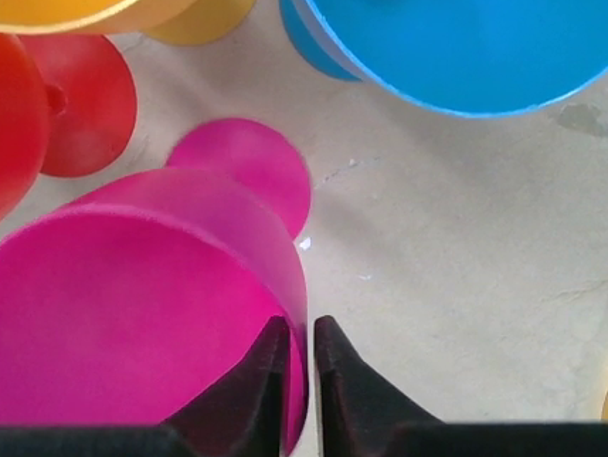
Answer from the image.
<question>Would you say pixel column 277, row 322 lies more than 3.3 in from where the camera is? (yes/no)</question>
<answer>yes</answer>
<question>Please tell me whether pixel column 291, row 339 or pixel column 275, row 145 is farther from the camera.</question>
<answer>pixel column 275, row 145</answer>
<question>Find the distance between pixel column 502, row 97 and the camera. I need it in inches.</question>
<answer>4.6 in</answer>
<question>Is pixel column 227, row 423 more distant from the camera than 2.4 in? (yes/no)</question>
<answer>yes</answer>
<question>Q: distance between pixel column 502, row 97 and pixel column 291, row 339? I need it in inches.</question>
<answer>2.8 in</answer>
